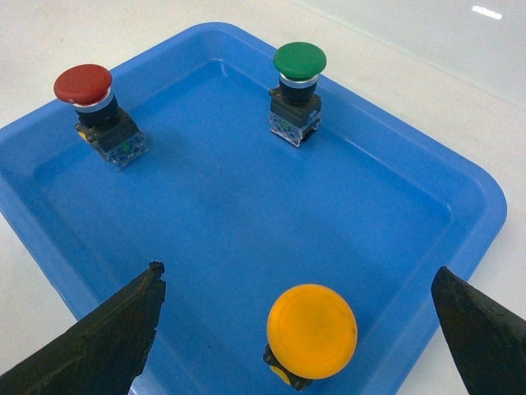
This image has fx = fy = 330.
gap fingertips the red button at (83, 85): 20 cm
in-plane offset from the gripper's centerline to the yellow button at (311, 332): right 1 cm, then down 4 cm
fingertips to the blue box along approach axis: 14 cm
L/R offset from the fingertips to the blue box: right 13 cm
